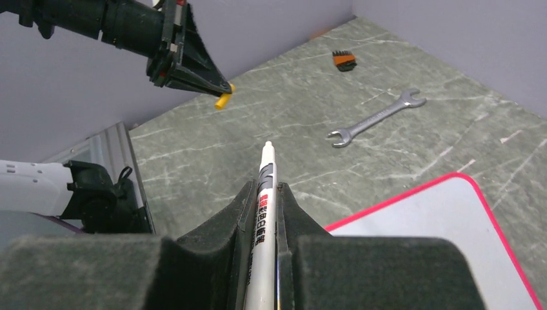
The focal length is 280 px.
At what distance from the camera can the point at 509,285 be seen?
11.23 inches

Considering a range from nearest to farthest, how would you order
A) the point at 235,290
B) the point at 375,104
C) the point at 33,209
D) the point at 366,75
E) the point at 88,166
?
1. the point at 235,290
2. the point at 33,209
3. the point at 88,166
4. the point at 375,104
5. the point at 366,75

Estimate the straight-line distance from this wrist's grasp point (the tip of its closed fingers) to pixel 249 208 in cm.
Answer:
4.3

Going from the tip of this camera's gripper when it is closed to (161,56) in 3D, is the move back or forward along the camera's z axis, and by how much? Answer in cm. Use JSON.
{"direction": "forward", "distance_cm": 16.6}

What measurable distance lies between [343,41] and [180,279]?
30.92 inches

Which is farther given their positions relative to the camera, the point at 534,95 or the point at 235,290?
the point at 534,95

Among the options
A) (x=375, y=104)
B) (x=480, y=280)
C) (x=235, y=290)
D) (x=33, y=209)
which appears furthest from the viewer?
(x=375, y=104)

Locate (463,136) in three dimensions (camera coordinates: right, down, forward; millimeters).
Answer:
(338, -31, 508)

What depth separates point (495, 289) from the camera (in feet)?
0.93

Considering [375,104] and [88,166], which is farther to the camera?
[375,104]

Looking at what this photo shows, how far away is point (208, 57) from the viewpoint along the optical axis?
36.5 cm

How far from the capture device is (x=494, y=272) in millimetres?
287

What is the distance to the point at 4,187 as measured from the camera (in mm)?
344

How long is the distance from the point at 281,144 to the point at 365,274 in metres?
0.54

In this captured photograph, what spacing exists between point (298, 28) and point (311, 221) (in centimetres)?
77.7

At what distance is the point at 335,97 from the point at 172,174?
38.7cm

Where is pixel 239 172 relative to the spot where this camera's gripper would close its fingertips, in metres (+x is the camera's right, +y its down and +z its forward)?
(-0.071, 0.019, 0.401)

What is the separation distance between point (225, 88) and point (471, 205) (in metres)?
0.32

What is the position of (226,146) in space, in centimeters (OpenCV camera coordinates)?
(-11.2, -1.4, 59.5)

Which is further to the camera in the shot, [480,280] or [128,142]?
[128,142]

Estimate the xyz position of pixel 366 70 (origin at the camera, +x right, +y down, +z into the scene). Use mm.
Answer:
(207, -195, 656)

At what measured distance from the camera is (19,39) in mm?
503

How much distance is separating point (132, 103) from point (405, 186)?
64.0cm

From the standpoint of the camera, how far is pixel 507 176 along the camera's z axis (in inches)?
17.67

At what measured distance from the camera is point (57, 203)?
387 millimetres

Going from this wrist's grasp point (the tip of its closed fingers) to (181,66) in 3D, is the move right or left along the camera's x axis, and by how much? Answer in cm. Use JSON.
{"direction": "left", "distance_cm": 10.7}

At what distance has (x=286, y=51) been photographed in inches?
29.82
